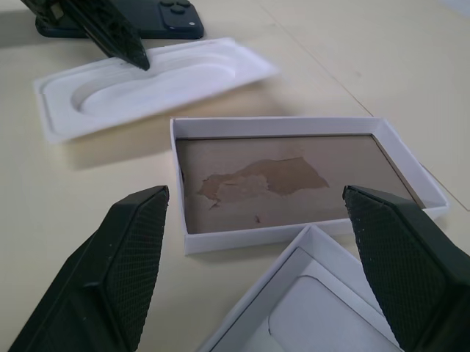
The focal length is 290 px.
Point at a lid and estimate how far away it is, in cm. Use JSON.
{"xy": [93, 97], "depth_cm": 23.0}
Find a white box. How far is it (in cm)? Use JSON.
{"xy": [237, 127], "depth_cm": 22.7}
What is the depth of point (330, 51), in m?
0.35
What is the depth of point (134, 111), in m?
0.22
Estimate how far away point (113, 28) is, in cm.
23.1
